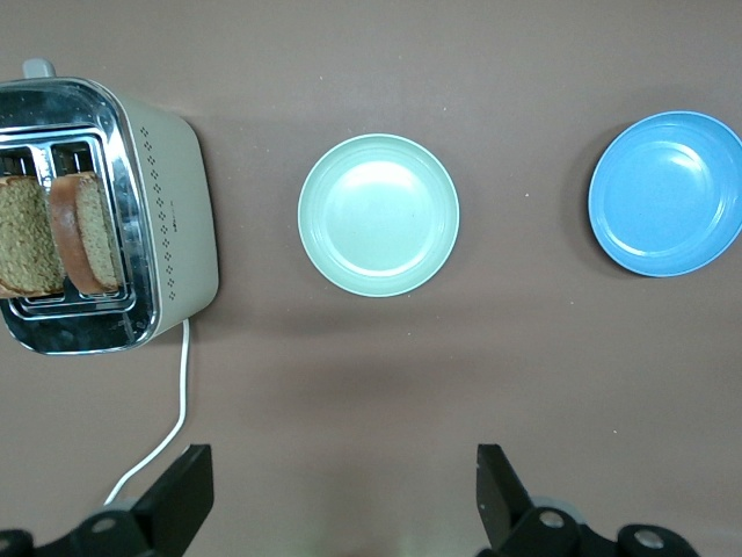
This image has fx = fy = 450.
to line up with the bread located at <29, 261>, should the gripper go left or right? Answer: left
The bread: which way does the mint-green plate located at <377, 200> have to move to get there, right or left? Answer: left
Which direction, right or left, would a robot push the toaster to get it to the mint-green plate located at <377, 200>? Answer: right
